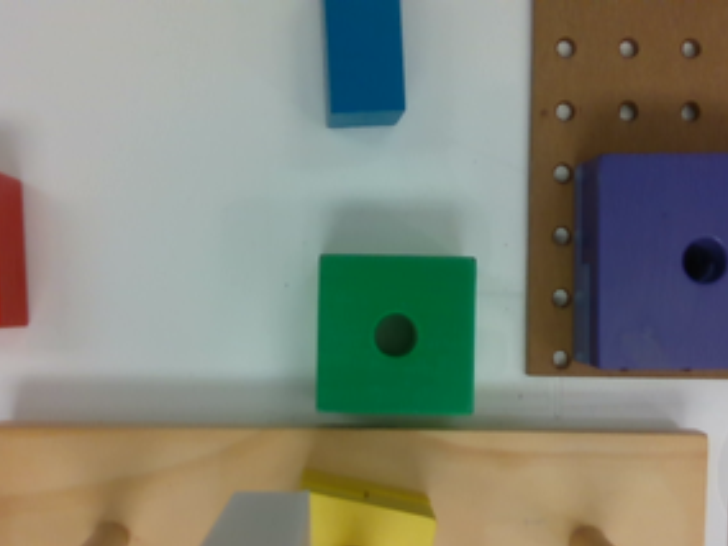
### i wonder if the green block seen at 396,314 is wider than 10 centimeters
no

